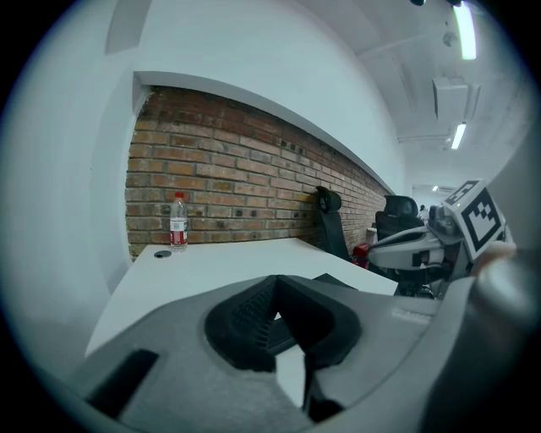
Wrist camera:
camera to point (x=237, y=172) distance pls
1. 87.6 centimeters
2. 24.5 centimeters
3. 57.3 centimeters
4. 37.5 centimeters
3
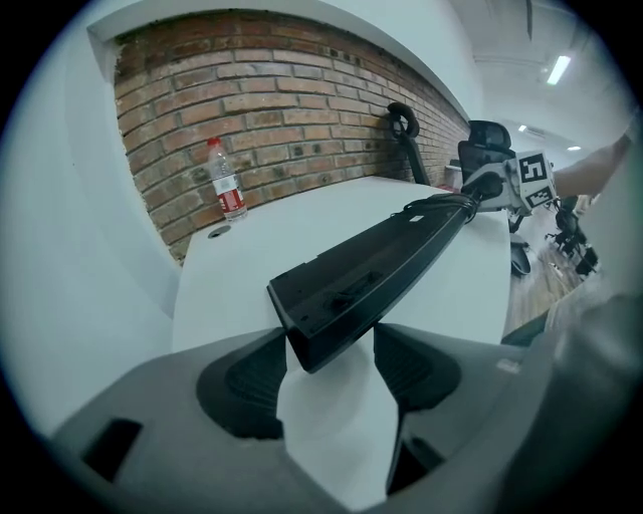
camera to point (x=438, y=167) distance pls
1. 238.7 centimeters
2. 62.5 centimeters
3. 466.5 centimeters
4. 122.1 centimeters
4
